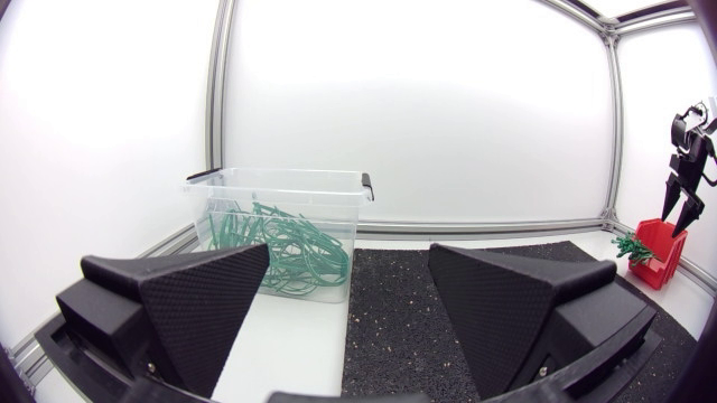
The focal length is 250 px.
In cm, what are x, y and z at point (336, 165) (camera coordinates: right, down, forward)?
(-2.8, -4.4, 62.6)

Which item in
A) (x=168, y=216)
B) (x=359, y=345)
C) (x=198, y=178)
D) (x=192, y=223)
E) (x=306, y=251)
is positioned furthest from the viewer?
(x=192, y=223)

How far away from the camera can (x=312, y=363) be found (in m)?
0.231

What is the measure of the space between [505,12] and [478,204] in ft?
1.899

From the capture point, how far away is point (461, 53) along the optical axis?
0.553 m

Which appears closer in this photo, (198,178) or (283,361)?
(283,361)

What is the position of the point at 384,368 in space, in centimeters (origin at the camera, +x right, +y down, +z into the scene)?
(3.9, 19.7, 21.5)

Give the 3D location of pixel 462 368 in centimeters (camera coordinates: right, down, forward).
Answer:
(12.4, 20.3, 20.1)

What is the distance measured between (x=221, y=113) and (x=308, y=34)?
30.3 centimetres

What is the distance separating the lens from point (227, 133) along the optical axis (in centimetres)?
62.4

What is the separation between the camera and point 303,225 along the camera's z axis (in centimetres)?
31.6

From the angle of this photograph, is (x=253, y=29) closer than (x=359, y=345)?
No

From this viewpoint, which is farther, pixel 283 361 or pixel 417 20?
pixel 417 20

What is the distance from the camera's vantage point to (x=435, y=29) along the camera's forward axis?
54.5 cm

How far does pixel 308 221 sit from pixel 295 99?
1.290 feet

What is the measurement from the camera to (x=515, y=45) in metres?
0.532

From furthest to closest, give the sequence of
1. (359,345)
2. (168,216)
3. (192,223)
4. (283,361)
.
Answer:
(192,223)
(168,216)
(359,345)
(283,361)

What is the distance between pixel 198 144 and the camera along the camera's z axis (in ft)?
1.805

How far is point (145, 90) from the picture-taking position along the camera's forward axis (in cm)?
33.9

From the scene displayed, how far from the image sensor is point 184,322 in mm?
49

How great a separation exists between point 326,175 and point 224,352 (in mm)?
414

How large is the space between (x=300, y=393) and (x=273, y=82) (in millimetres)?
636

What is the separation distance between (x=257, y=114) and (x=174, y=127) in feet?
0.733
